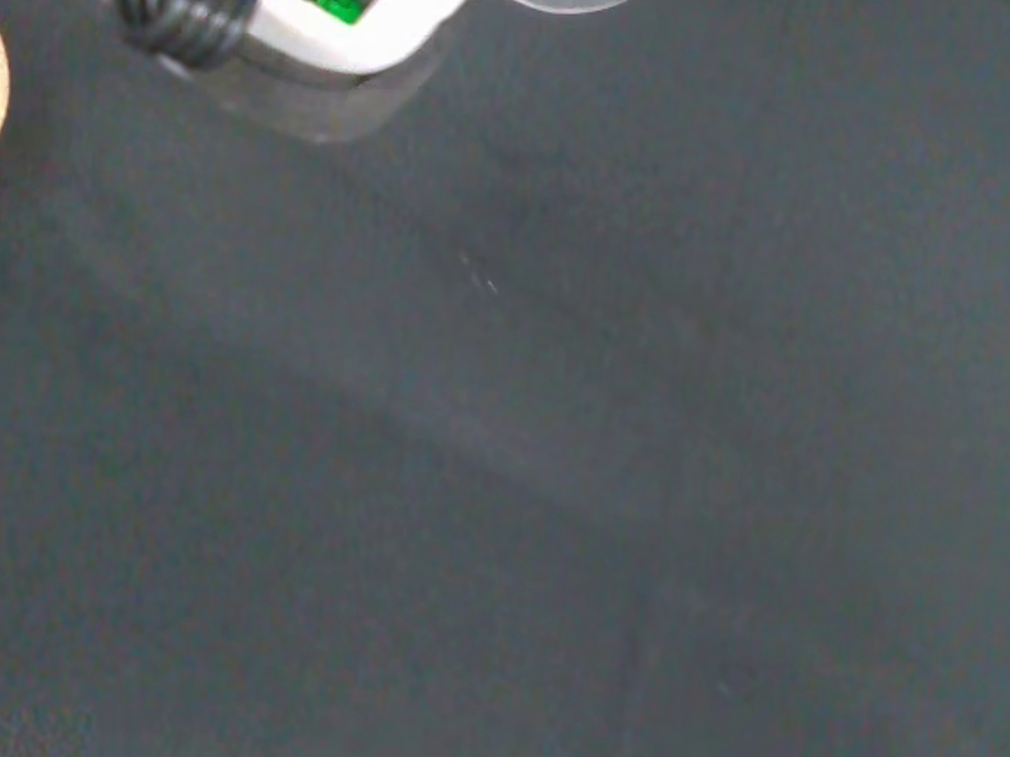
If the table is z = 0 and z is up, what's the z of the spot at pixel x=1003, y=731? It's 0.0in up.
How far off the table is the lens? The camera is at 11.7in.
